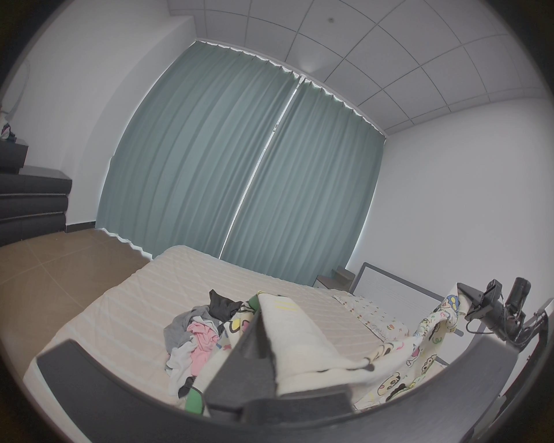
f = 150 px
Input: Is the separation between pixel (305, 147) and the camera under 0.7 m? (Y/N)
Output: N
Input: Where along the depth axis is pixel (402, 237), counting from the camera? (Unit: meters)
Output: ~1.317 m
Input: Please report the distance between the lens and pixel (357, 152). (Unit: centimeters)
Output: ~183.1 cm
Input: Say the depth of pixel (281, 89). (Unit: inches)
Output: ~58.8 in
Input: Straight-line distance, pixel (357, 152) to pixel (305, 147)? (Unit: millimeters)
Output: ~832 mm
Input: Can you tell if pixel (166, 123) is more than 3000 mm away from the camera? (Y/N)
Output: N
